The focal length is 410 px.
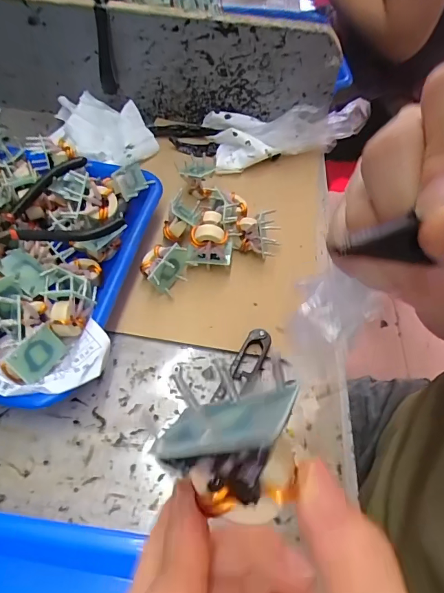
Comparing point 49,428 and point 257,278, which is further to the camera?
point 257,278

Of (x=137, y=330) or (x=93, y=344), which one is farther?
(x=137, y=330)

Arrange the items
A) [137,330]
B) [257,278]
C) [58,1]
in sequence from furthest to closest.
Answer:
[58,1] > [257,278] > [137,330]

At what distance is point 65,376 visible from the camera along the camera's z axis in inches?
10.70

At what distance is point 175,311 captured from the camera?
1.130ft

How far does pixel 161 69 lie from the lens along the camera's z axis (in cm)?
44.8

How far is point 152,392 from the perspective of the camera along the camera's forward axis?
306 millimetres

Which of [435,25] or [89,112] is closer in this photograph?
[89,112]

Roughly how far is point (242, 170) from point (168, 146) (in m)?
0.092

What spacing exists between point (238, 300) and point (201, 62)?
0.269 meters

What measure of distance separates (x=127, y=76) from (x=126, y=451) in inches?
15.48

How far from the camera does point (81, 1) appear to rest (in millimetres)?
409

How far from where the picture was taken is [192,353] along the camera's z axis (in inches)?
12.95

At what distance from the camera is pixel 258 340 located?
32.7 centimetres

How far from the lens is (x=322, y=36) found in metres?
0.407

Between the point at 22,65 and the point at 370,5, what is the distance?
723 mm

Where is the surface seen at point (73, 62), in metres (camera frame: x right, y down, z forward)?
(-0.165, -0.261, 0.461)

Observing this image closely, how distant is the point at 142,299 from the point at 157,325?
0.033 meters

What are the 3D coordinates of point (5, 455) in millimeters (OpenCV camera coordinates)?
(-143, 104, 272)

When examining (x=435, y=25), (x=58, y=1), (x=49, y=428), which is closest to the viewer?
(x=49, y=428)

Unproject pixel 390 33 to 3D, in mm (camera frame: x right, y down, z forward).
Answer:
(263, -411, 648)

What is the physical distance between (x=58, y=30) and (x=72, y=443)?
411 mm

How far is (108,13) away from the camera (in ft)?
1.342
